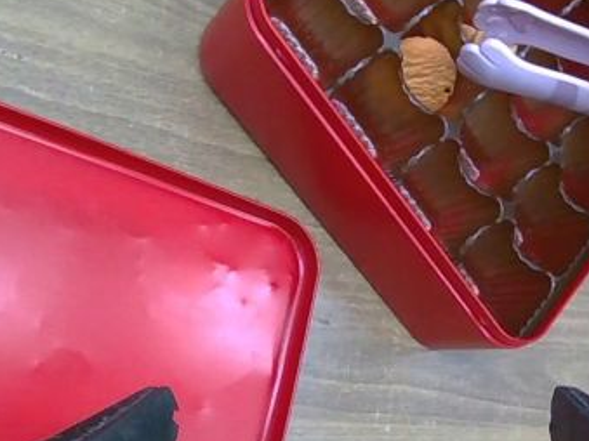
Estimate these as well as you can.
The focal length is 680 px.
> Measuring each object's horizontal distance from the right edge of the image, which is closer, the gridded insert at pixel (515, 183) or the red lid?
The gridded insert
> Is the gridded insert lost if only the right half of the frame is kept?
No
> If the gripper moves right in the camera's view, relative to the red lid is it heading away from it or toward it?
Away from it
